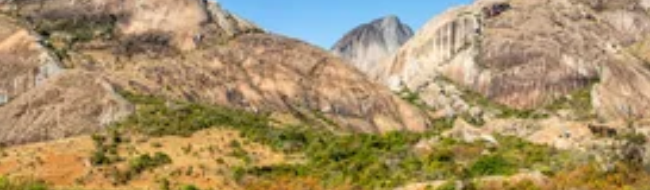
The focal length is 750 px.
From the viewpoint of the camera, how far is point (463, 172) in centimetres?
7711

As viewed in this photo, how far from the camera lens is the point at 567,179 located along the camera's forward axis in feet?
193

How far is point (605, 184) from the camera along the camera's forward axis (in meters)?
55.2

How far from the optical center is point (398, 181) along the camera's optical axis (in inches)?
3095

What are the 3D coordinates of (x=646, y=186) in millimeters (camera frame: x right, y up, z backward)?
(21076, -5992, -46679)

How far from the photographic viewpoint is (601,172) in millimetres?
66291

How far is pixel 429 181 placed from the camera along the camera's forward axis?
224ft

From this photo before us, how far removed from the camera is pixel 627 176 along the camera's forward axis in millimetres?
61547

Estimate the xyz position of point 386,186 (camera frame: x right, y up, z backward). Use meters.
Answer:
(6.37, -9.24, -75.04)

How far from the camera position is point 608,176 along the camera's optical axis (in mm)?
61653
